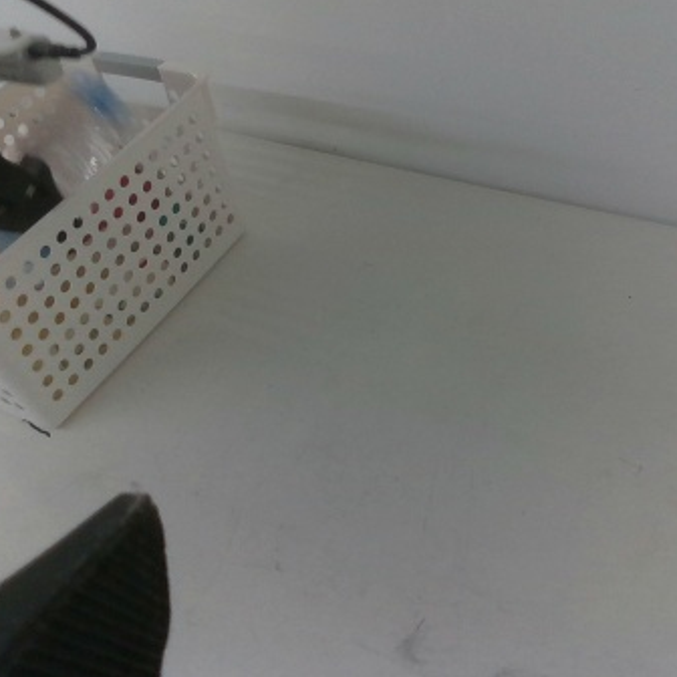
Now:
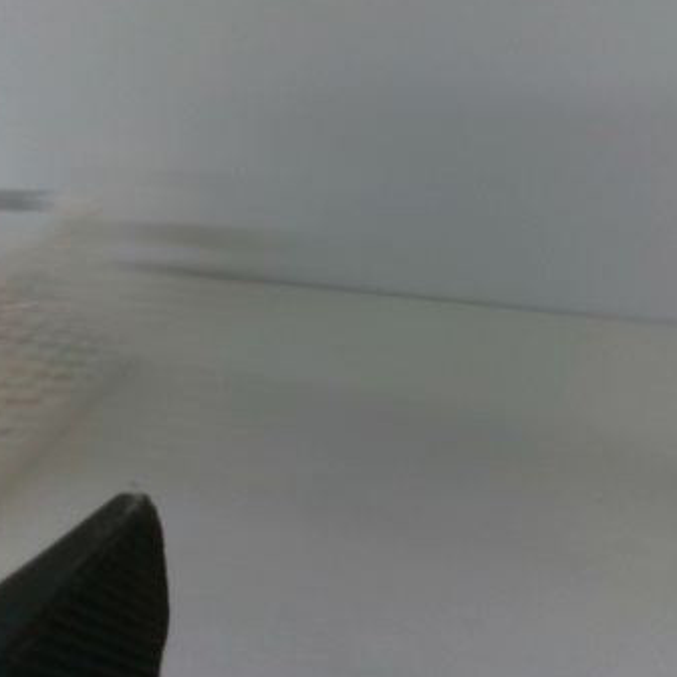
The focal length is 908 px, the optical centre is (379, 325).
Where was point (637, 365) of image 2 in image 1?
out of view
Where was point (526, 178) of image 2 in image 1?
[673, 83]
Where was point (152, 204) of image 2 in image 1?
[267, 73]
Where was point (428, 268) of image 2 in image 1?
[551, 165]
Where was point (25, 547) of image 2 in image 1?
[151, 419]
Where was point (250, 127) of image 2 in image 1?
[379, 5]
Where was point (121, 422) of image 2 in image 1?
[238, 301]
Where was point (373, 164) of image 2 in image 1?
[507, 54]
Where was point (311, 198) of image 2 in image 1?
[435, 83]
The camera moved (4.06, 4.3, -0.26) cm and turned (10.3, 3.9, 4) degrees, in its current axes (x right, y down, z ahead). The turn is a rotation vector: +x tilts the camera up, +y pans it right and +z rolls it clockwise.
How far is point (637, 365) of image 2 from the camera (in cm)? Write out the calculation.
In image 1: out of view, so can't triangulate
Depth ≈ 62.8 cm
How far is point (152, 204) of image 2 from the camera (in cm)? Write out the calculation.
In image 1: (267, 73)
Lens distortion: small
With the camera's turn undone = (267, 73) rotated by (-10.3, -3.9, -4) degrees = (197, 251)
Disparity in y = 251 - 204 = 47 px
Pixels from centre = 251 - 325 = -74 px
Depth = (focal length · move down - pixels from centre · move ahead) / disparity = (908 · 4.3 - (-74) · (-0.26)) / 47 = (3904.4 - 19.24) / 47 = 3885.16 / 47 = 82.7 cm
